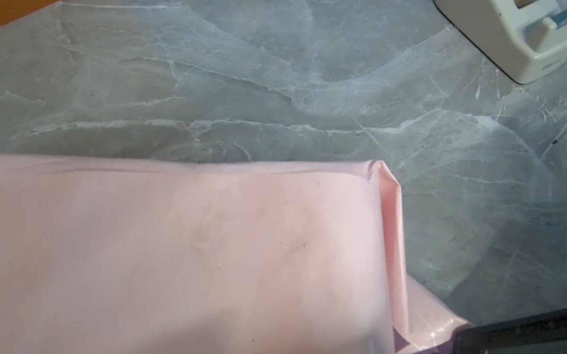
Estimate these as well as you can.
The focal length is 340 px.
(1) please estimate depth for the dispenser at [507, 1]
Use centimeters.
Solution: The depth is 22.4cm.
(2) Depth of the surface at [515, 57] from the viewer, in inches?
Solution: It's about 8.9in away.
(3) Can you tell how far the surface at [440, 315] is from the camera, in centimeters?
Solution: I'd say 17.0cm.
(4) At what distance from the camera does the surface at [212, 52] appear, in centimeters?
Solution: Roughly 30.0cm.
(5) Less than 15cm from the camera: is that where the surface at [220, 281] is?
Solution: yes
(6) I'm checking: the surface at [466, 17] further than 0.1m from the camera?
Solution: yes
